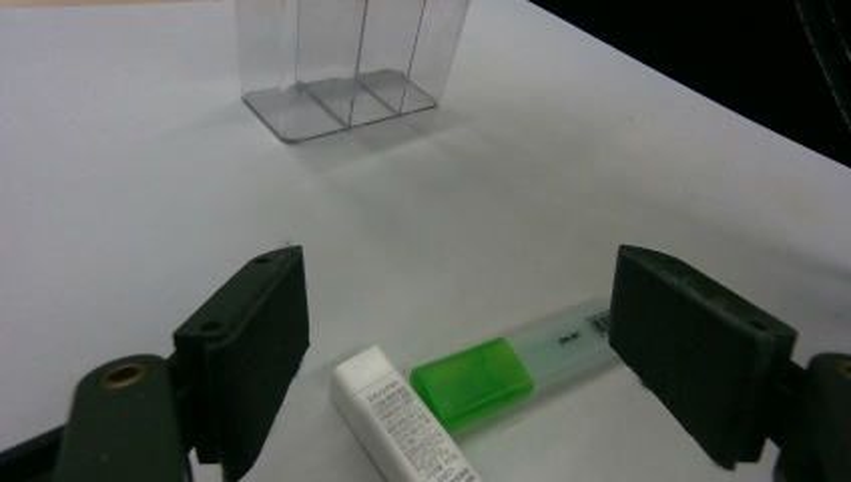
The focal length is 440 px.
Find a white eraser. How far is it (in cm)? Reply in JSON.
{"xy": [402, 422], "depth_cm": 13.3}
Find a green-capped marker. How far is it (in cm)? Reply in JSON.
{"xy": [502, 370], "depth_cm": 16.0}
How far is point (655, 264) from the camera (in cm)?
8.8
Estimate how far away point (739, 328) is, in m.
0.07
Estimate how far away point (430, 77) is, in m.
0.29
